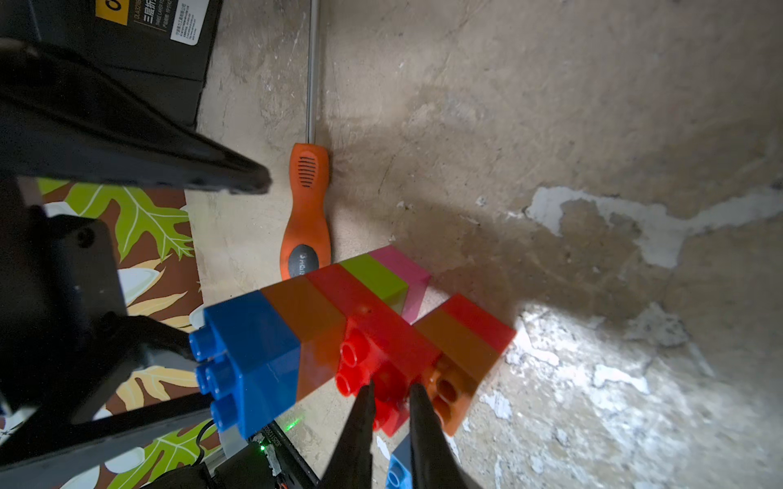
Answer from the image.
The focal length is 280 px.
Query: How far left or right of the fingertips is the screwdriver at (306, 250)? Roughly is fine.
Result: Probably 6 cm left.
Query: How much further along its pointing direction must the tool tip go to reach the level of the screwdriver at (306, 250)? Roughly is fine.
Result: 10 cm in the pointing direction.
